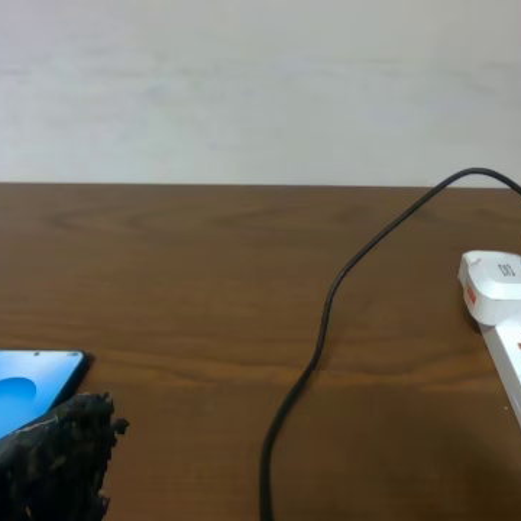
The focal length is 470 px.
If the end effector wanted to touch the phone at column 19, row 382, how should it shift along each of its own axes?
left: 208 mm, down: 134 mm, forward: 175 mm
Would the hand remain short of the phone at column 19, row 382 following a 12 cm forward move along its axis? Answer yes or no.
yes
